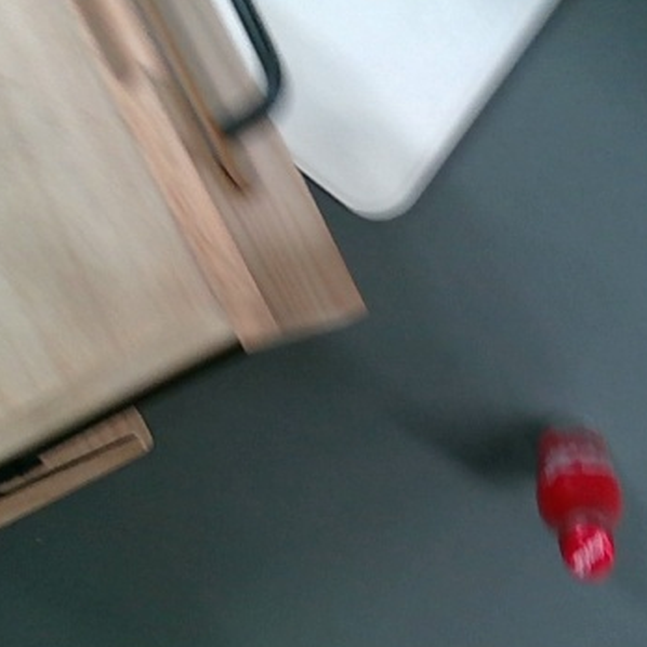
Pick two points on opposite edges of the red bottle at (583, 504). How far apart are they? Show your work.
True size ≈ 4.9 cm
Edges: (538, 504), (621, 504)
Apparent size = 621 - 538 = 83 px
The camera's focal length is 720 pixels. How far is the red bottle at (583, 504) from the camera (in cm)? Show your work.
Distance = focal length · true size / apparent size = 720 · 4.9 / 83 = 42.5 cm
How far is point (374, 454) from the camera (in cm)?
57.6
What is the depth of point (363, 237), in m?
0.53
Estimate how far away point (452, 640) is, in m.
0.61
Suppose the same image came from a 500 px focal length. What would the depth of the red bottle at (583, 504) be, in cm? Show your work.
Distance = focal length · true size / apparent size = 500 · 4.9 / 83 = 29.5 cm
